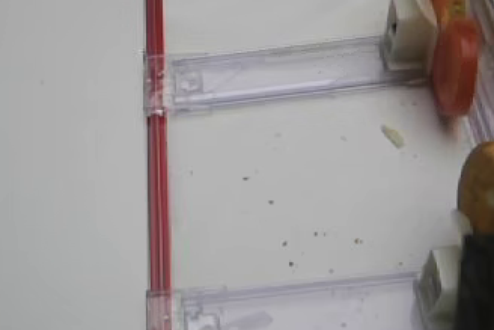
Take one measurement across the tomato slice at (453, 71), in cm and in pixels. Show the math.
True span ~ 4.6 cm
Endpoints: (449, 116), (459, 19)
Span in pixels = sqrt((459 - 449)**2 + (116 - 19)**2) = 98 px
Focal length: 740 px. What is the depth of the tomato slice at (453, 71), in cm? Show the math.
Depth = focal length * true span / span in pixels = 740 * 4.6 / 98 = 34.7 cm
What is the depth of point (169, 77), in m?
0.412
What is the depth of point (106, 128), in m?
0.398
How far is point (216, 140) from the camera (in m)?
0.386
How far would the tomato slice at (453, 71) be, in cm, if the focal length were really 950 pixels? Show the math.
Depth = focal length * true span / span in pixels = 950 * 4.6 / 98 = 44.6 cm
